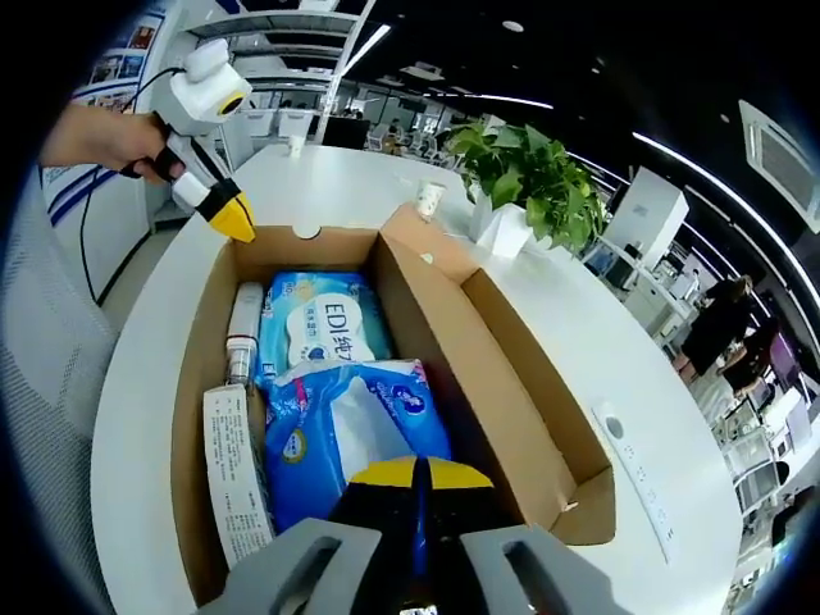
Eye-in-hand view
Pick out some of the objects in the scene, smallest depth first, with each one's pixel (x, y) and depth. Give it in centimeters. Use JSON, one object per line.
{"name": "white small box", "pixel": [237, 490], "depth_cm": 9.0}
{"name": "blue tissue pack", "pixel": [327, 422], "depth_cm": 12.6}
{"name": "brown cardboard box", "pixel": [285, 237], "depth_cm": 22.7}
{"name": "blue tissue pack", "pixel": [306, 315], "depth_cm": 22.9}
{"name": "green potted plant", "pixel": [520, 182], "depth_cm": 43.6}
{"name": "paper cup", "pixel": [429, 192], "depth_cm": 59.4}
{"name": "paper cup", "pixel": [296, 144], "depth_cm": 80.1}

